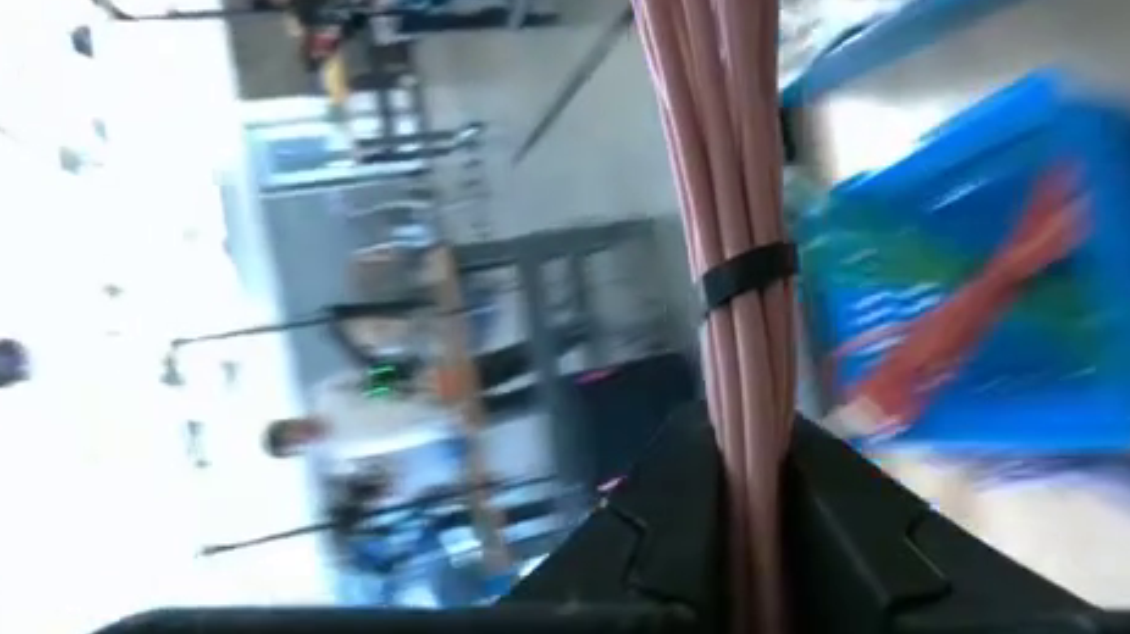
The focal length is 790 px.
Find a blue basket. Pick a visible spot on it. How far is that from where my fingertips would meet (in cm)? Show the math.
Where the fingertips would meet: at (745, 459), depth ~ 11.0 cm
Blue basket: at (1026, 401), depth ~ 28.3 cm
Ahead = object depth - fingertip depth = 28.3 - 11.0 = 17.3 cm
Right of the fingertips ~ 11.7 cm
Down from the fingertips ~ 1.0 cm
Total distance = sqrt(ahead**2 + right**2 + down**2) = sqrt(17.3**2 + 11.7**2 + 1.0**2) = 20.9 cm
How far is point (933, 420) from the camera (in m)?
0.309
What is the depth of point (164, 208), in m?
3.422
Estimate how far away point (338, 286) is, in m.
3.692
